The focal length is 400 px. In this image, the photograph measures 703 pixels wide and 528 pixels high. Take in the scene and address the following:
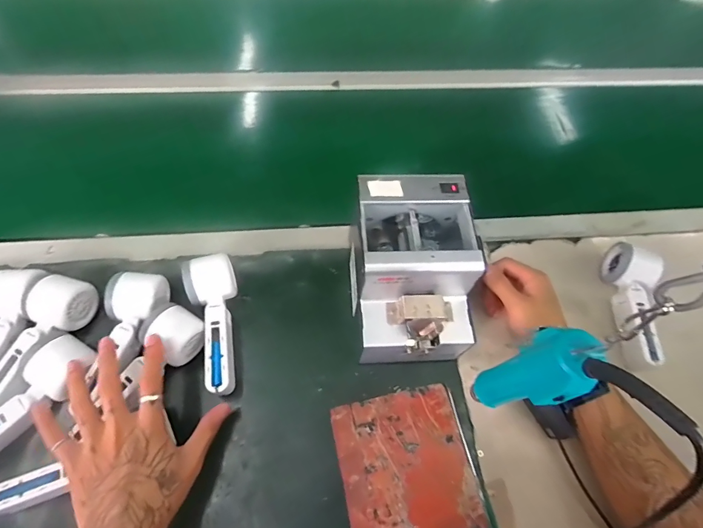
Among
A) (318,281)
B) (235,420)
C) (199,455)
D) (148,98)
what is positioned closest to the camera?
(199,455)

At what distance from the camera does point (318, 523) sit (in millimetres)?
412

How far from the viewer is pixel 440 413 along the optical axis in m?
0.433

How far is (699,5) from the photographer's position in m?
1.888

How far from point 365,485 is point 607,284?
1.387 feet

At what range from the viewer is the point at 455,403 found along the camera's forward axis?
473mm

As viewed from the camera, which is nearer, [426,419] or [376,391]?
[426,419]

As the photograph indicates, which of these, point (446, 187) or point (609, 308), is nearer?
point (446, 187)

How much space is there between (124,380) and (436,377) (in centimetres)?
35.3

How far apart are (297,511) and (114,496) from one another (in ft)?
0.574

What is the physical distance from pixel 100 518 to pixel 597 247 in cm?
67.7

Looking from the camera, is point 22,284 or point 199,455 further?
point 22,284

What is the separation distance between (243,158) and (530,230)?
0.630 m

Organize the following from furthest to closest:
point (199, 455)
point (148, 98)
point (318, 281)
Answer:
point (148, 98) → point (318, 281) → point (199, 455)

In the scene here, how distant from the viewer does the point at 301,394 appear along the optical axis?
471 mm

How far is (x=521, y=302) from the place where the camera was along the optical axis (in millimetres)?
462

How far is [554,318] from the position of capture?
0.466 metres

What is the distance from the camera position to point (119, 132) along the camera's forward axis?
0.806m

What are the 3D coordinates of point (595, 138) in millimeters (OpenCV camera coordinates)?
(845, -434, 1384)

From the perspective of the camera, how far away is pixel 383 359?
496 mm

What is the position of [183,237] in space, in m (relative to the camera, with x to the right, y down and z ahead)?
(-0.239, -0.037, 0.566)

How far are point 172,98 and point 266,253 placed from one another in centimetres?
48.1

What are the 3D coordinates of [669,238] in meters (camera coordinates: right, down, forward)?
(0.504, -0.041, 0.633)
